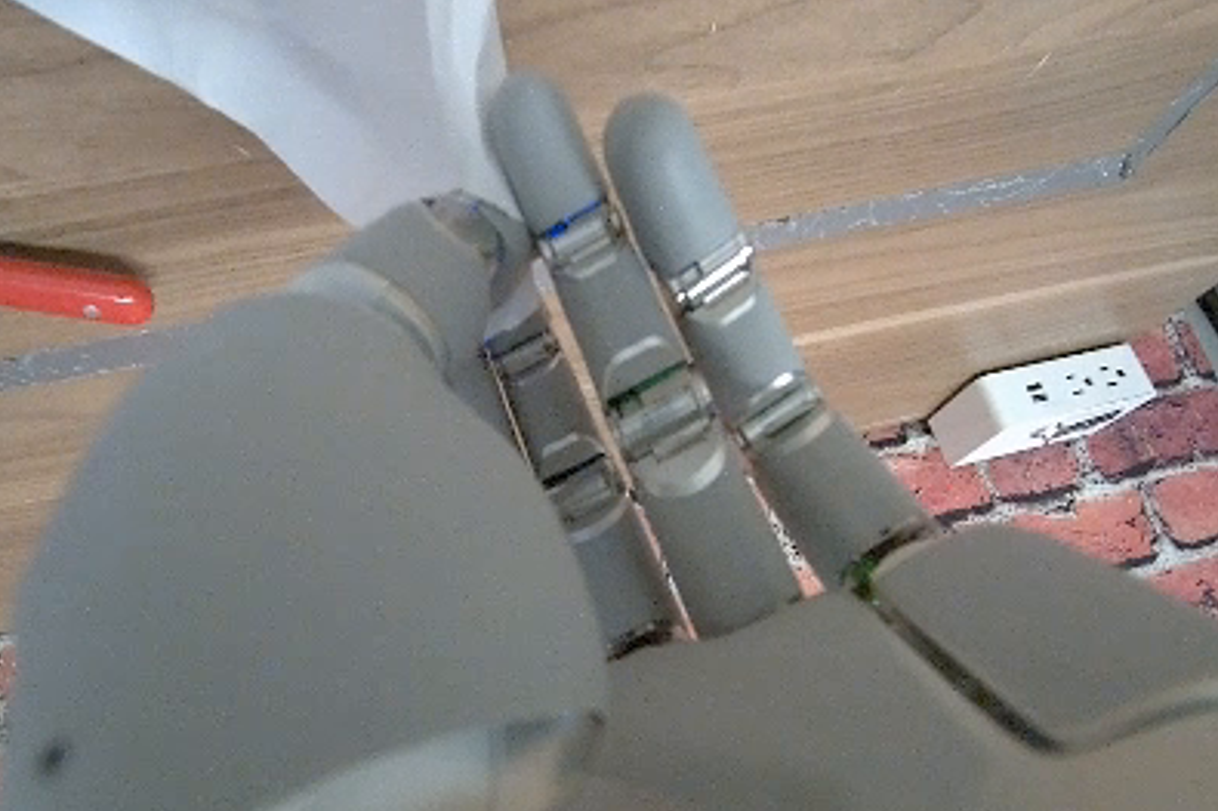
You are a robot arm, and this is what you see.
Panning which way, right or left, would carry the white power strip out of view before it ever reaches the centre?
left

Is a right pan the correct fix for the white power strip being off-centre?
yes

